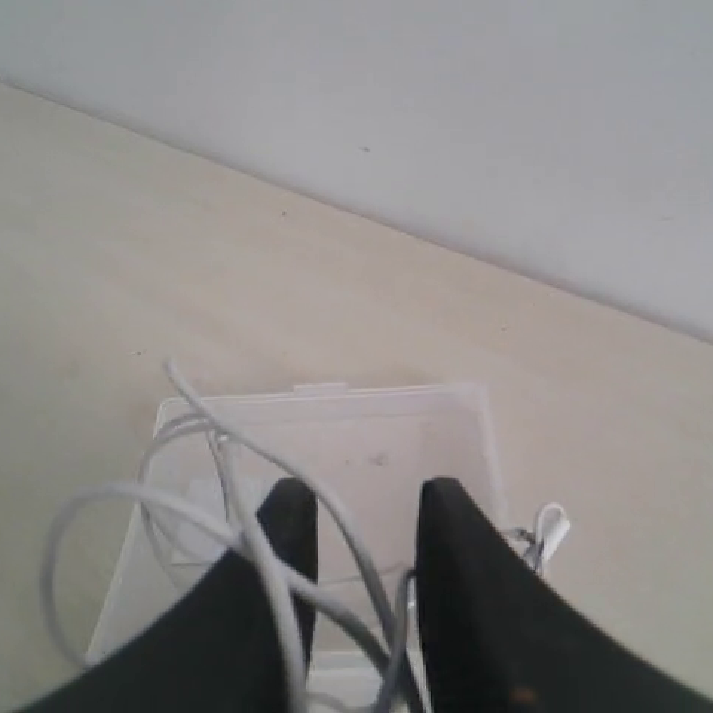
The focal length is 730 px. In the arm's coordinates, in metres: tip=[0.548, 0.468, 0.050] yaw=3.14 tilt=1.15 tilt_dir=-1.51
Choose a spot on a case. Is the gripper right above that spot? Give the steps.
Case: pixel (381, 431)
Going straight down, the gripper lands: below the image
Gap right in the image ≈ -0.005 m
Gap up in the image ≈ 0.090 m
Image right, in the arm's axes = (cos(yaw), sin(yaw)) = (cos(3.14), sin(3.14)) = (-1.000, 0.002)
Image up, in the arm's axes = (-sin(yaw), cos(yaw)) = (-0.002, -1.000)
Move = gap right × image right + gap up × image up = -0.005 × (-1.000, 0.002) + 0.090 × (-0.002, -1.000) = (0.005, -0.090) m
Goal = tip + move = (0.548, 0.468) + (0.005, -0.090) = (0.553, 0.378) m
Length of the move = √(0.005² + (-0.090)²) = 0.090 m
Lined up (within 0.02 m)? 0.090 ≥ 0.02, so no
